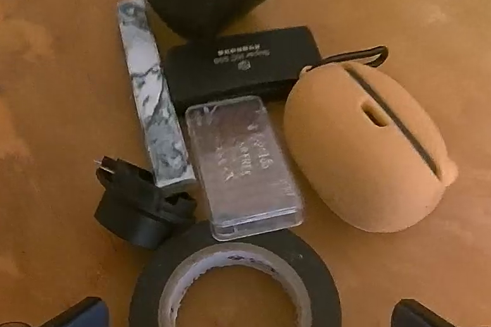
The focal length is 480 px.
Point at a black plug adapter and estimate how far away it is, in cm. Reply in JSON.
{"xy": [138, 209], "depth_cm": 16.3}
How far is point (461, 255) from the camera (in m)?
0.18
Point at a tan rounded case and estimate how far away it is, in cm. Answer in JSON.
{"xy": [369, 152], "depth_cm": 15.8}
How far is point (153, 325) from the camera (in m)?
0.16
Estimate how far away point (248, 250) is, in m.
0.17
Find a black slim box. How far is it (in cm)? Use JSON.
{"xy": [243, 64], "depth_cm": 20.6}
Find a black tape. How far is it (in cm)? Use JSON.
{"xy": [236, 326], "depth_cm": 17.4}
